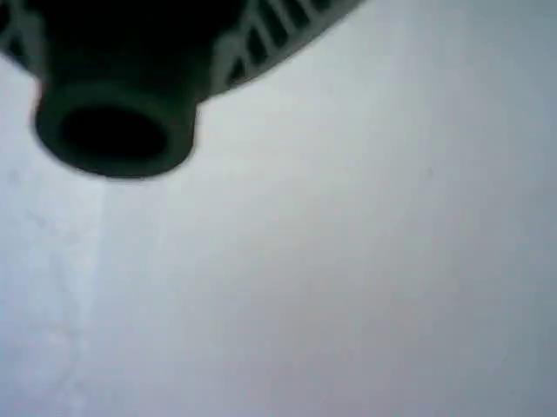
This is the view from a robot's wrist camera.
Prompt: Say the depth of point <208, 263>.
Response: I'd say 9.5in.

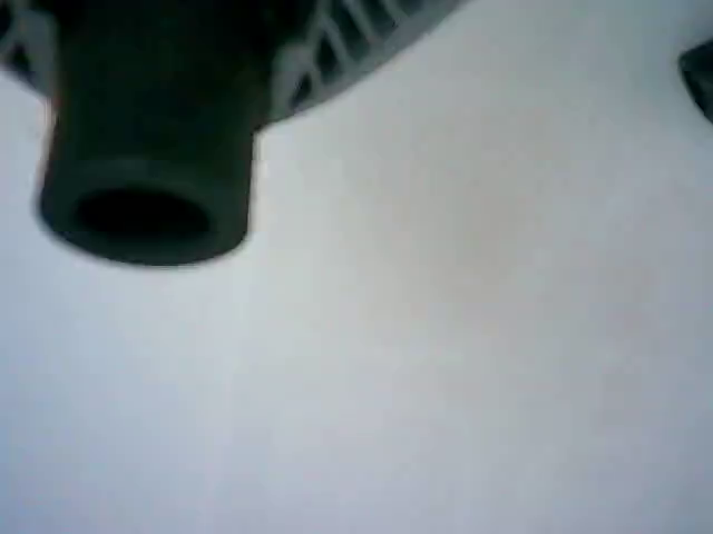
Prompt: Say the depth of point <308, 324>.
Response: I'd say 10.8in.

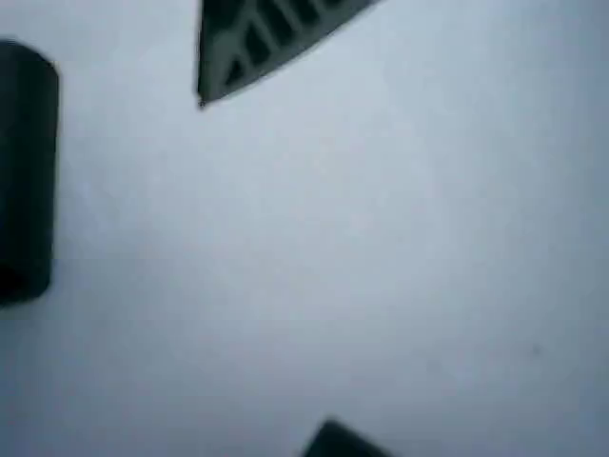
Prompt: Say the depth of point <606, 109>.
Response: I'd say 6.7in.

